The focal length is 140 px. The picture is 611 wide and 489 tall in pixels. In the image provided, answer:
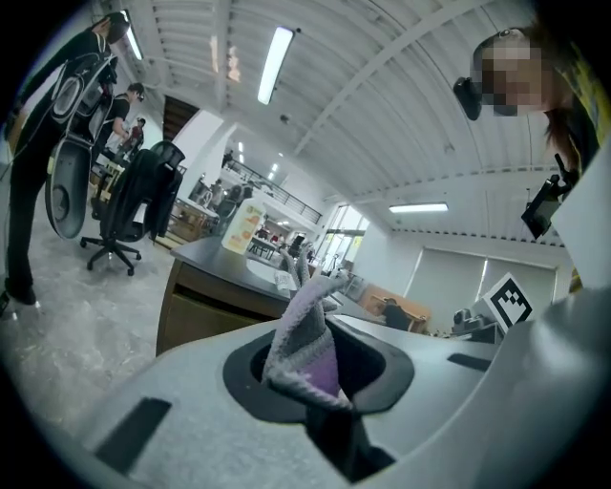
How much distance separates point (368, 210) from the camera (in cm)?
394.1

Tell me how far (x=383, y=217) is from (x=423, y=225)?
1.196 m

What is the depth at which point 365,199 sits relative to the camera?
3.385m

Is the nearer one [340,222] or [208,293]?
[208,293]

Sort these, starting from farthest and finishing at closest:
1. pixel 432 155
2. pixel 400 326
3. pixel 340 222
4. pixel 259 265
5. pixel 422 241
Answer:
1. pixel 340 222
2. pixel 422 241
3. pixel 400 326
4. pixel 432 155
5. pixel 259 265

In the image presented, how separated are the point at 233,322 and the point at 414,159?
280.2 centimetres

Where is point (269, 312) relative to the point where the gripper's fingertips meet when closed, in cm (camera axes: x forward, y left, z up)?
(23.9, 12.1, -12.6)

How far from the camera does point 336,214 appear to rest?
17.135ft

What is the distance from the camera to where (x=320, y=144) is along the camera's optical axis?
2.520 meters

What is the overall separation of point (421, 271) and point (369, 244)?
2.106m

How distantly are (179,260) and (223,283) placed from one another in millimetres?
112

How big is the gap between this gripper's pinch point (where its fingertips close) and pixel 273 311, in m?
0.295

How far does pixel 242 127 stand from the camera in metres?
2.391

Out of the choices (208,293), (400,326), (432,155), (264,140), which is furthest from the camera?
(264,140)

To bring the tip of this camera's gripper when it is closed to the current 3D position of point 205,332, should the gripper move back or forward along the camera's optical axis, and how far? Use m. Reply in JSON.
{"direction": "forward", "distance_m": 0.169}

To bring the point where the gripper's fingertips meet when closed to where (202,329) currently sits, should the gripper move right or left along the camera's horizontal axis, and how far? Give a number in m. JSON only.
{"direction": "left", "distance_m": 0.281}

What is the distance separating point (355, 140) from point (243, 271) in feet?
8.707

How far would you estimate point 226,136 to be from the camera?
2.324 meters

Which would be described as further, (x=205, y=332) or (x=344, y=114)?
(x=344, y=114)

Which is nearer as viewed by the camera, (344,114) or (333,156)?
(344,114)

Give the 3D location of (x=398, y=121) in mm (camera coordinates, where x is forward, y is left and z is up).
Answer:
(1393, -1125, 1616)

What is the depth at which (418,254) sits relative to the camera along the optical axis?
11.763ft

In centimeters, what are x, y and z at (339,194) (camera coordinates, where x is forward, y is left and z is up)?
(360.0, -68.1, 129.2)

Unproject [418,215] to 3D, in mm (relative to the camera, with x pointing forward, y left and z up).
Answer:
(3070, -2597, 711)

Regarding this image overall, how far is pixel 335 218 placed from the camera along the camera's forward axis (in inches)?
206.04

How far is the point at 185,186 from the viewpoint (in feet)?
6.875

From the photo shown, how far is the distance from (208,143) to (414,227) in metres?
5.424
